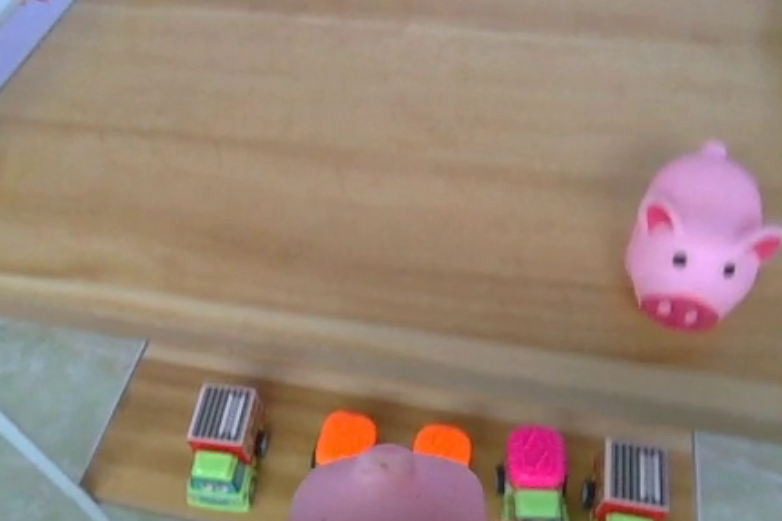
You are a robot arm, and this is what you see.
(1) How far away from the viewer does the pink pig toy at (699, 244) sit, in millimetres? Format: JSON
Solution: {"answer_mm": 167}
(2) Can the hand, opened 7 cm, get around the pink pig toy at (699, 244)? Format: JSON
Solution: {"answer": true}
